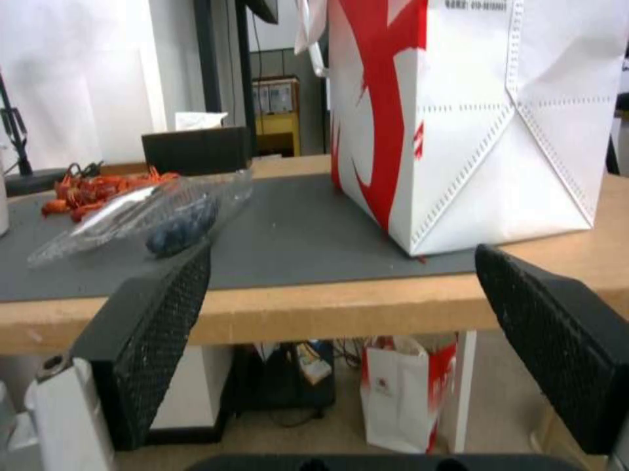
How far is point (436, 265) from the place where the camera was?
272mm

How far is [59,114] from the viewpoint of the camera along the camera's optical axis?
2.762 feet

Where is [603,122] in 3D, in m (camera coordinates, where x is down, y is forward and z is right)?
(-0.081, 0.287, 0.260)

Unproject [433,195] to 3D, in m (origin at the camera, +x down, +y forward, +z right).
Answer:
(-0.029, 0.273, 0.100)

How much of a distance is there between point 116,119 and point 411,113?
2.756 feet

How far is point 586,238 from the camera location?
0.981 feet

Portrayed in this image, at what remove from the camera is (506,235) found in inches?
11.65

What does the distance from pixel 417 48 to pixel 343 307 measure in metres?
0.160

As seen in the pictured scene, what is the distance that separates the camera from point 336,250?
1.042 ft

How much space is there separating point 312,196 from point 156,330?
1.377ft

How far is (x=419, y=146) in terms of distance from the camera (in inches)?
10.26

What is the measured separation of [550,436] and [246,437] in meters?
0.998

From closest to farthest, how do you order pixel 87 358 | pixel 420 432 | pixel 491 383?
pixel 87 358 < pixel 420 432 < pixel 491 383

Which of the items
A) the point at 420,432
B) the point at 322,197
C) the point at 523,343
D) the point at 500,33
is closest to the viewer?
the point at 523,343

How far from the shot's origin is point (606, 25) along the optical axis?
0.879 ft

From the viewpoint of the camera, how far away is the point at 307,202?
0.467m

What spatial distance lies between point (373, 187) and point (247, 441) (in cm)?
103.5

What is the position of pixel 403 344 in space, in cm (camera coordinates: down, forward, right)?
(25.1, 102.6, 28.1)

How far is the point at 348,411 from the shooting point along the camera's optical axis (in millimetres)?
1209

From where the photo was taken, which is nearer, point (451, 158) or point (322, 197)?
point (451, 158)

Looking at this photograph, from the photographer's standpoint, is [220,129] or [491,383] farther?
[491,383]

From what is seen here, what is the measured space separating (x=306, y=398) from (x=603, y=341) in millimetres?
1212
